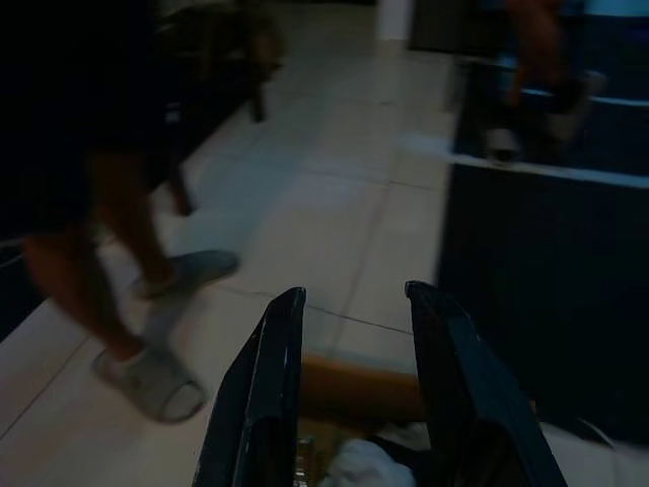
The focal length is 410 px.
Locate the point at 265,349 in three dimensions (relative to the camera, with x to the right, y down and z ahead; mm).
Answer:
(-12, 21, 82)

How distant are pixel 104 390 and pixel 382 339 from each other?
609mm

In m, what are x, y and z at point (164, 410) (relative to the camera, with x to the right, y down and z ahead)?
(-0.318, 0.332, 0.814)

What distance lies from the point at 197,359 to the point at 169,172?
1.727 ft

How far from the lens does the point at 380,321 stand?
0.96m

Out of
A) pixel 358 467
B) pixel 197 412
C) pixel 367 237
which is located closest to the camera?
pixel 358 467

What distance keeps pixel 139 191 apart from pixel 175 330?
13.45 inches

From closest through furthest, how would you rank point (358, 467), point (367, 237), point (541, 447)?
1. point (541, 447)
2. point (358, 467)
3. point (367, 237)

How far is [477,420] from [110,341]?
2.806 feet

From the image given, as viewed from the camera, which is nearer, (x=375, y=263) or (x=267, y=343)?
(x=267, y=343)

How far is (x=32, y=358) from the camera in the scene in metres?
0.93

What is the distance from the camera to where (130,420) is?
2.731 feet

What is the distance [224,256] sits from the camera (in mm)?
1087

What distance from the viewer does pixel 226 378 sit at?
0.256 feet

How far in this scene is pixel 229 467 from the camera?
62mm

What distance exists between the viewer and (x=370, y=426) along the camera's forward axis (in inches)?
29.98

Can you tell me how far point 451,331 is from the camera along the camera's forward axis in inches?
3.22

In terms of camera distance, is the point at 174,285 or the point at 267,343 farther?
the point at 174,285

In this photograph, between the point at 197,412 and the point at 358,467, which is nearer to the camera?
the point at 358,467

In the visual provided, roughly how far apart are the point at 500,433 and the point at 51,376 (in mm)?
1074

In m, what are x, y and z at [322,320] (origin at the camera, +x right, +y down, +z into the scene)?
(-0.005, 0.183, 0.971)

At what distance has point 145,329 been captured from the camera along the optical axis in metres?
0.97

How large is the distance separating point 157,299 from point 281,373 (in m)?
1.05
